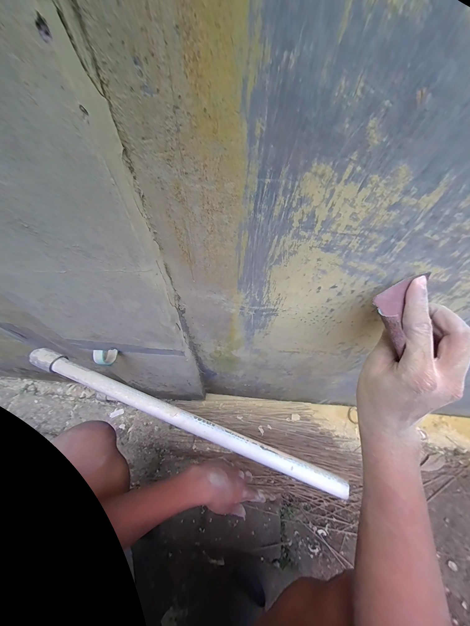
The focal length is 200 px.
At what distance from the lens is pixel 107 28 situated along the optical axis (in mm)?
92

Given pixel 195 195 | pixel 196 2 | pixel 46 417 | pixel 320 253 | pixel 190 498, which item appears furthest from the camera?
pixel 46 417

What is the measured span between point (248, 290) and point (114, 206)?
0.489 ft

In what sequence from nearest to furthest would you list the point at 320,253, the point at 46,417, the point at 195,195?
the point at 195,195 < the point at 320,253 < the point at 46,417

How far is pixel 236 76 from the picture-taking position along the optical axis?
0.100 metres

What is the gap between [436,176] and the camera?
12.8 cm

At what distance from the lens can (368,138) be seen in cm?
11.6

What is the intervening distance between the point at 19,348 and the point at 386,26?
0.665m

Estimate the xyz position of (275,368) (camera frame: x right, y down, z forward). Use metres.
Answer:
(0.090, 0.123, 0.444)

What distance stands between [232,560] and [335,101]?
32.56 inches

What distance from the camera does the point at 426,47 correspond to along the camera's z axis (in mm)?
89

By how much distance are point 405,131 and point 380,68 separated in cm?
3.5

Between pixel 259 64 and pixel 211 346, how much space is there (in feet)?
1.107

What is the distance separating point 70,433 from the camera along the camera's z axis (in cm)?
35.1

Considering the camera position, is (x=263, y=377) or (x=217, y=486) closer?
(x=217, y=486)

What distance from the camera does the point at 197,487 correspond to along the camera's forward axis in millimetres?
316

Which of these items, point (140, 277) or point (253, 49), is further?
point (140, 277)

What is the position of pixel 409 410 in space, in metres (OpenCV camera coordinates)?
(0.170, 0.095, 0.196)

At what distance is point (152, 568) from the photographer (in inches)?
19.18

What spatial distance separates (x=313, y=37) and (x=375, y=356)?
0.248 metres

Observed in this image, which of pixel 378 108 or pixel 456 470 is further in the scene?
pixel 456 470

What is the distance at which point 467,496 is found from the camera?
60.0 centimetres

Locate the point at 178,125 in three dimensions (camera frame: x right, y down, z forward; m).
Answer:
(-0.033, -0.111, 0.118)
